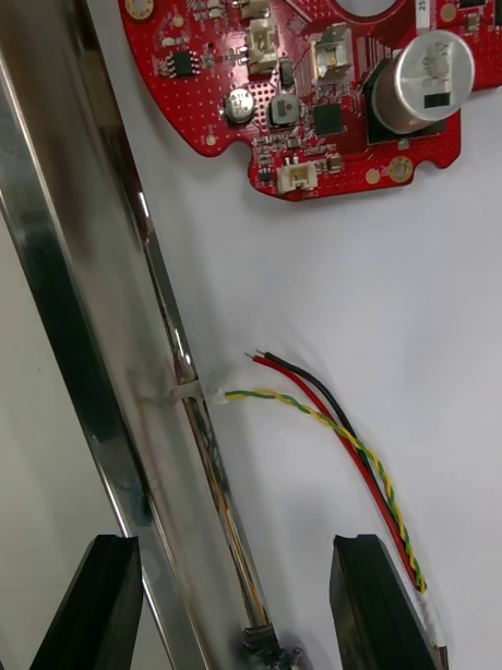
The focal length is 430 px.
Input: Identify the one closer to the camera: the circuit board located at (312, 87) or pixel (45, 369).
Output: the circuit board located at (312, 87)
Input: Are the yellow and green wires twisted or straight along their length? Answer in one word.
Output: Twisted
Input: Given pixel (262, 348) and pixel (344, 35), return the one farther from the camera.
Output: pixel (262, 348)
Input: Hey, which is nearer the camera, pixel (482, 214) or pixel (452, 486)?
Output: pixel (482, 214)
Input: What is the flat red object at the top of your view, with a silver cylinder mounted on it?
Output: It is a circuit board with electronic components on it.
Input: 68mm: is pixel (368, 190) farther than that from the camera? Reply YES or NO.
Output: YES
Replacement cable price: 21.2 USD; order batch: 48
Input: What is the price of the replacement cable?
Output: The replacement cable costs 21.2 USD.
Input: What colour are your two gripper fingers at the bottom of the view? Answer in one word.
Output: Black
